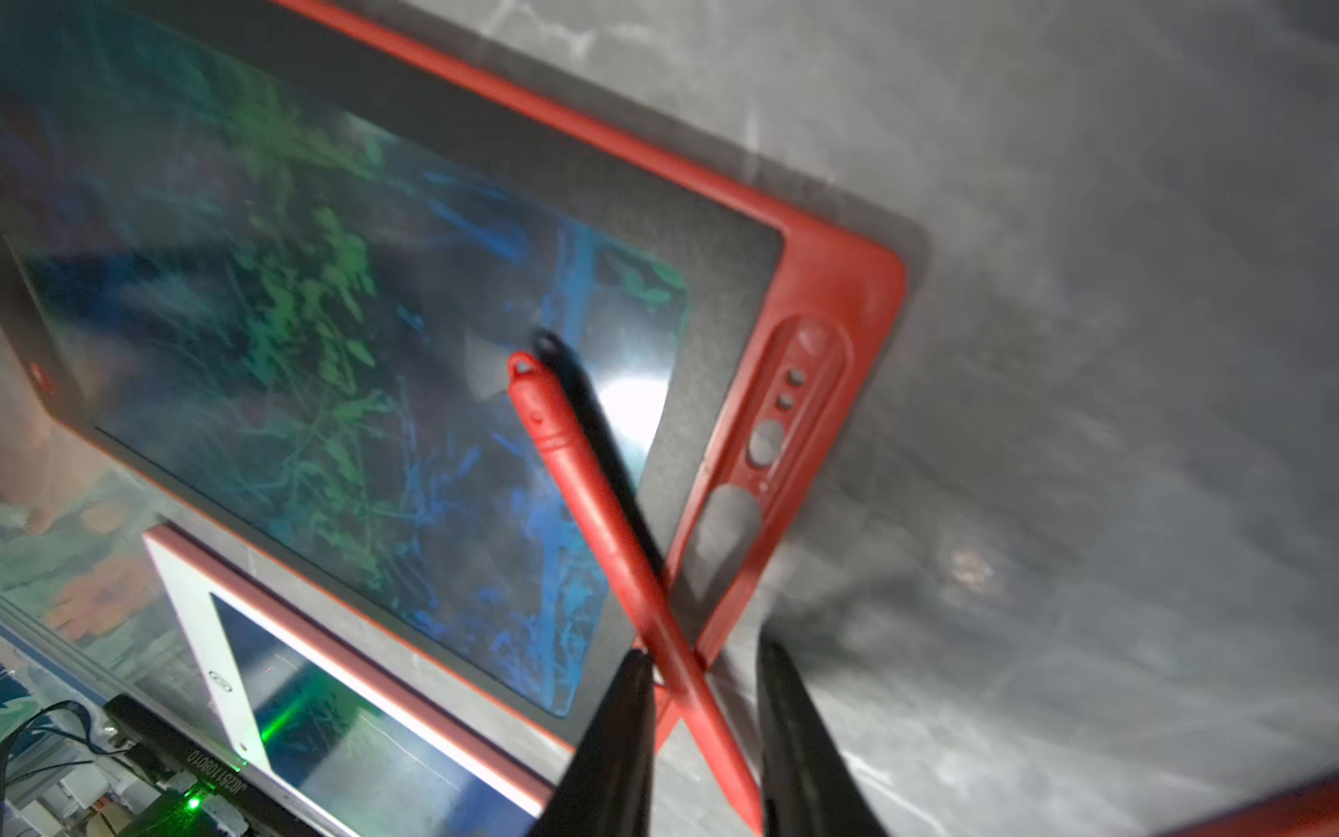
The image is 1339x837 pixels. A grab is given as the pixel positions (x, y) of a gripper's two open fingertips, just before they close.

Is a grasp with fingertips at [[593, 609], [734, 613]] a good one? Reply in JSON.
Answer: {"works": true}

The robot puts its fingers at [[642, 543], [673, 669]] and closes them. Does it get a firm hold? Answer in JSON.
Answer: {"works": false, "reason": "too_narrow"}

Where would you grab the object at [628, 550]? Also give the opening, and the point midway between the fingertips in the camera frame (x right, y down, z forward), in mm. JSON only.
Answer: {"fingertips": [[550, 595], [774, 579]], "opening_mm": 51, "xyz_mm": [-5, 32, 92]}

